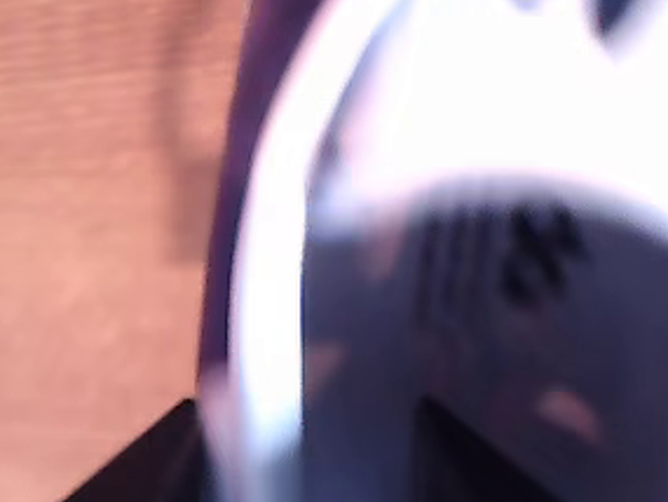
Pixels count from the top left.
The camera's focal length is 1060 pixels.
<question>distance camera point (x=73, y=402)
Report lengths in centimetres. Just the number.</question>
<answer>19.4</answer>
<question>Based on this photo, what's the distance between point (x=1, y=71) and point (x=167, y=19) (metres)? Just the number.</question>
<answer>0.031</answer>
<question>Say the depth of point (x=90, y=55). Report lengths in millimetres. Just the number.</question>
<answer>183</answer>
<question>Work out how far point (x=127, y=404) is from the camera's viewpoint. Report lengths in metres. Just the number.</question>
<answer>0.193</answer>
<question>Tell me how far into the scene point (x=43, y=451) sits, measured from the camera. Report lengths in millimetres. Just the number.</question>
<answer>196</answer>
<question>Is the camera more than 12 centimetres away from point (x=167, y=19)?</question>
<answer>yep</answer>
